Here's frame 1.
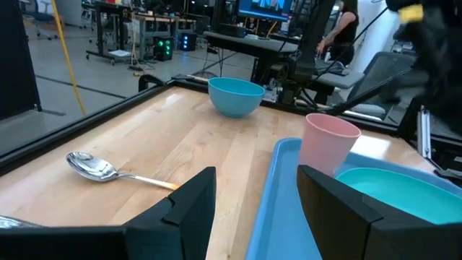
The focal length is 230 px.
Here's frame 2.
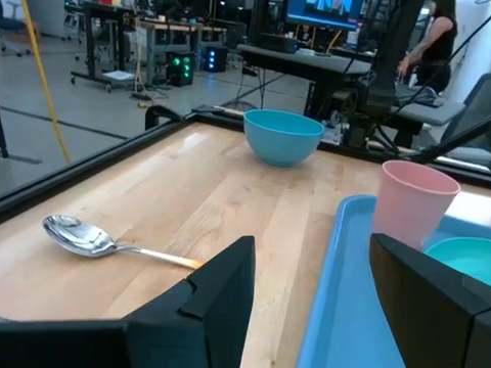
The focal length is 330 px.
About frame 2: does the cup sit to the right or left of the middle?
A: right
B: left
A
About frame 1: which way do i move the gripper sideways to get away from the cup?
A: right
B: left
B
